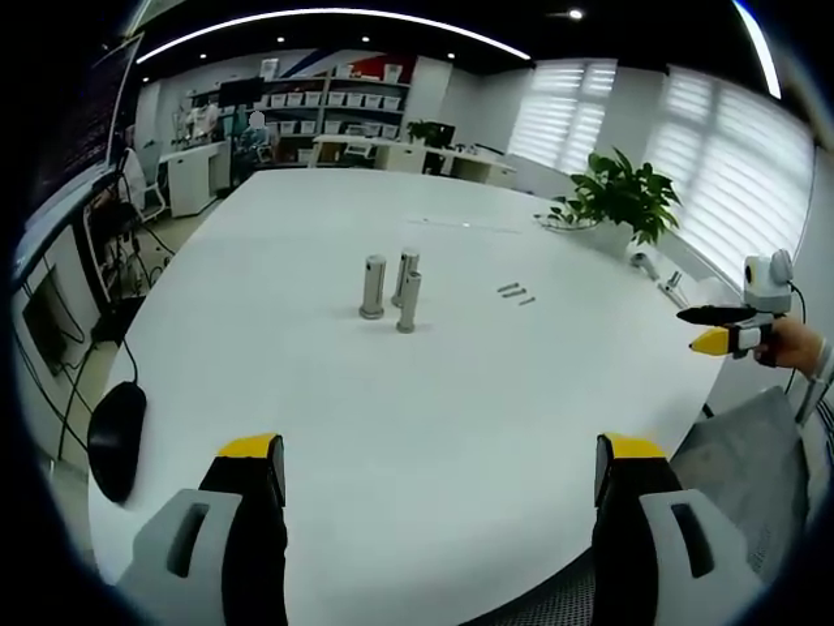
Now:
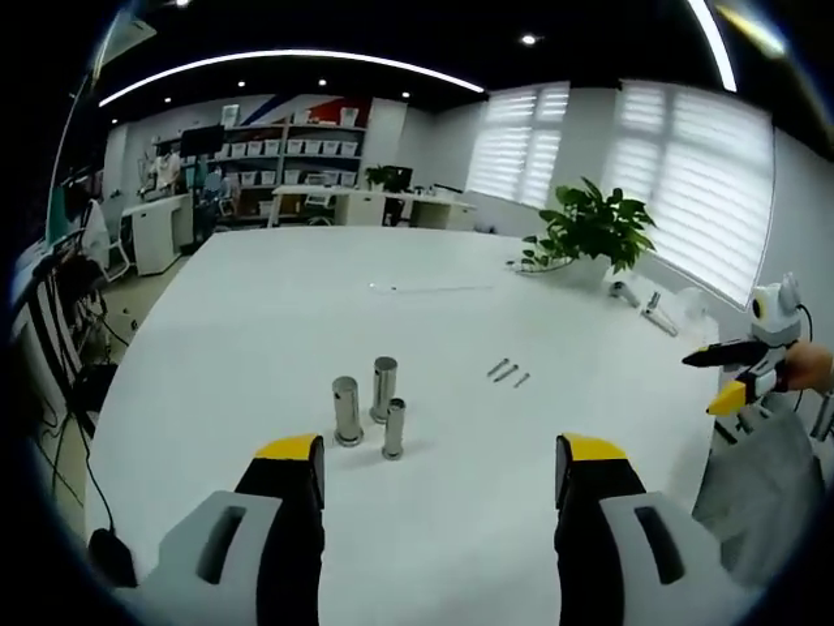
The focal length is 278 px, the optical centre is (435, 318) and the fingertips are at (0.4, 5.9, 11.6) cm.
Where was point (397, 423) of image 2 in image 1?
[411, 297]
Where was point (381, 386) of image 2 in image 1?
[404, 272]
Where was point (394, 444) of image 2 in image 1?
[407, 319]
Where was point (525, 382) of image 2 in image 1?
[531, 304]
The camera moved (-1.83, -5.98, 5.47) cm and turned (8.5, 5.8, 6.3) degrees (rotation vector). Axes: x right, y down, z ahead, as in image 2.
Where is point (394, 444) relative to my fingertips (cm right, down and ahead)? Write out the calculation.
Match in image 1: (407, 319)
Lens distortion: too large to triangulate
Depth by eye ≈ 20.7 cm
Right of the camera ≈ -3.4 cm
Down from the camera ≈ 10.1 cm
Offset = (right, down, depth) - fingertips = (-3.4, 10.1, 20.7) - (0.4, 5.9, 11.6) = (-3.8, 4.2, 9.1) cm
Would closing now pinch that exact spot? no
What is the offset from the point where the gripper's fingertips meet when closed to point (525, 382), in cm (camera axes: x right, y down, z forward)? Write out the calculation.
Match in image 1: (531, 304)
Lens distortion: too large to triangulate
Depth by eye ≈ 33.9 cm
Right of the camera ≈ 11.6 cm
Down from the camera ≈ 8.3 cm
Offset = (right, down, depth) - fingertips = (11.6, 8.3, 33.9) - (0.4, 5.9, 11.6) = (11.2, 2.4, 22.3) cm
Would closing now pinch that exact spot? no
